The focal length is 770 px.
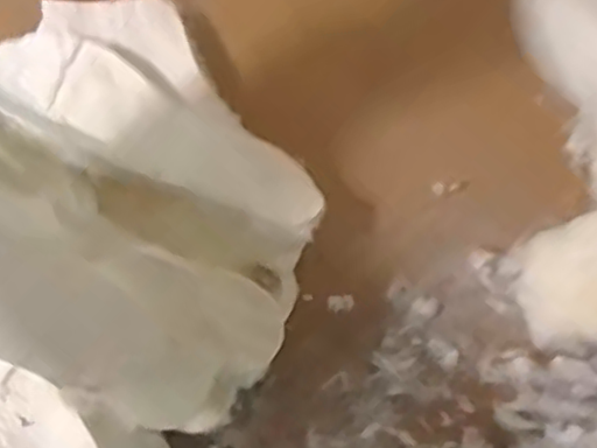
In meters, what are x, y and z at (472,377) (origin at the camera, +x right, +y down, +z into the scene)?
(0.121, 0.107, 0.537)

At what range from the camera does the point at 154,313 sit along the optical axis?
1.453 feet

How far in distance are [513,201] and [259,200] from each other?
7.52 inches

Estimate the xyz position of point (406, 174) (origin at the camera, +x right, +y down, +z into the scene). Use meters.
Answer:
(0.080, -0.036, 0.576)

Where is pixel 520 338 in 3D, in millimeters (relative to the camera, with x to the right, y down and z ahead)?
(157, 82, 548)

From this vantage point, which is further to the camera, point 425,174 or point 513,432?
point 425,174

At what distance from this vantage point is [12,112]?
21.06 inches

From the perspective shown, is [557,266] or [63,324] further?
[557,266]

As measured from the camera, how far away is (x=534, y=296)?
21.00 inches

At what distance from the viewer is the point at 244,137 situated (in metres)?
0.552

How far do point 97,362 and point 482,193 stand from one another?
0.307 m

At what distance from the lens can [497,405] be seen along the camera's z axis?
53.0cm

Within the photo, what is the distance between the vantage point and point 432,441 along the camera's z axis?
528 mm

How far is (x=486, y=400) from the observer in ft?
1.753

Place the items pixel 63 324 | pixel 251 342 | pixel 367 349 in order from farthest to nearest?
1. pixel 367 349
2. pixel 251 342
3. pixel 63 324

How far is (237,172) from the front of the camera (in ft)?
1.770

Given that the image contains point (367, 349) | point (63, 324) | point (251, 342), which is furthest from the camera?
point (367, 349)

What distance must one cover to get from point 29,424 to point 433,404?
266mm

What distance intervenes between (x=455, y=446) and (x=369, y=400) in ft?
0.213

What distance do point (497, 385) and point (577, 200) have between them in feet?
0.495

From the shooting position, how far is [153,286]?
1.468 ft

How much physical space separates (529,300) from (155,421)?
0.266 meters
